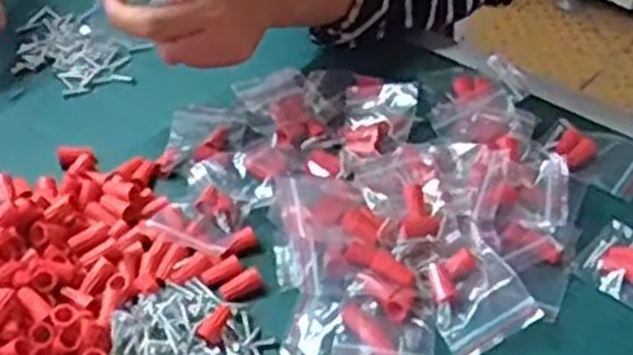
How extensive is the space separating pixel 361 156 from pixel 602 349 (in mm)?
183

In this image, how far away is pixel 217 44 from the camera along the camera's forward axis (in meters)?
0.526

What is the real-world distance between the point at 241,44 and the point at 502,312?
0.754ft

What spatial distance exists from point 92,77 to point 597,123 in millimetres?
354

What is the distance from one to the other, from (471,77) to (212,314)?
0.860 feet

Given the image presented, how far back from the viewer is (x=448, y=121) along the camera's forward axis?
548mm

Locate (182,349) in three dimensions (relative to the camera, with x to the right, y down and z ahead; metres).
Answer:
(-0.067, 0.086, 0.430)

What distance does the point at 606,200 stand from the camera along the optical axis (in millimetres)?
506

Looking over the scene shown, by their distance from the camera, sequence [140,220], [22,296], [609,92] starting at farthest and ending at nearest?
[609,92] → [140,220] → [22,296]

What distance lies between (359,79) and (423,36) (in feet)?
0.249

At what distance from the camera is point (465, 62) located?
62.0 centimetres

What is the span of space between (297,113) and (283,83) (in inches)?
1.28

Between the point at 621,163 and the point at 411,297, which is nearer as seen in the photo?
the point at 411,297

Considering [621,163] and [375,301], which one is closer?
[375,301]

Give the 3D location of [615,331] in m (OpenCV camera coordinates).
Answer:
(0.153, 0.079, 0.442)

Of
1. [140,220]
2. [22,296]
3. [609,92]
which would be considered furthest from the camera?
[609,92]

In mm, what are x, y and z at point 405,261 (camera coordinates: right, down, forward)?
(49, 46, 474)

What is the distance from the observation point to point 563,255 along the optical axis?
0.478m

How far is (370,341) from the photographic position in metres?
0.436

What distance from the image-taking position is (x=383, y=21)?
64.2 centimetres

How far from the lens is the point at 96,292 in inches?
18.17

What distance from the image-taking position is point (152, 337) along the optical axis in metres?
0.432

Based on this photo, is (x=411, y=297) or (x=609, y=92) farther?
(x=609, y=92)
